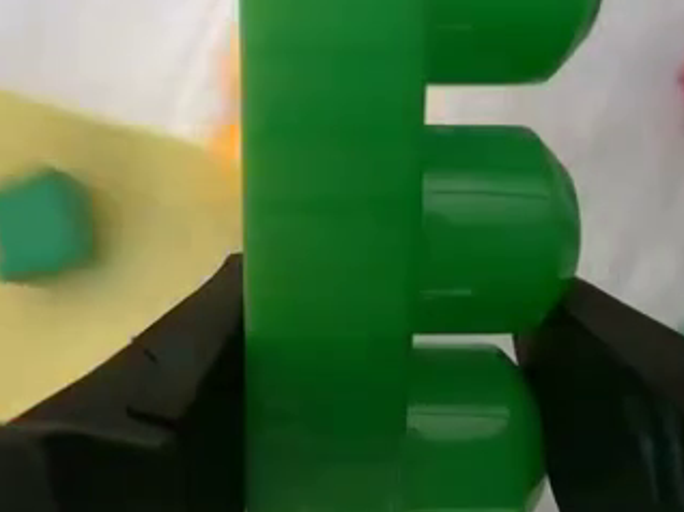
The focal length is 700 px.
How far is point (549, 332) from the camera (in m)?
0.087
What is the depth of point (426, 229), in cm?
7.8
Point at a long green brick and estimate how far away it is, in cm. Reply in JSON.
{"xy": [388, 104], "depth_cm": 6.9}
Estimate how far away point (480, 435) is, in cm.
8.4
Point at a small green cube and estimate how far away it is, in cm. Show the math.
Position in the image: (26, 220)
Edge pixels: (19, 176), (48, 278)
Apparent size = sqrt((48 - 19)^2 + (278 - 176)^2) = 106 px
True size ≈ 3.5 cm
Distance = focal length * true size / apparent size = 700 * 3.5 / 106 = 23.1 cm
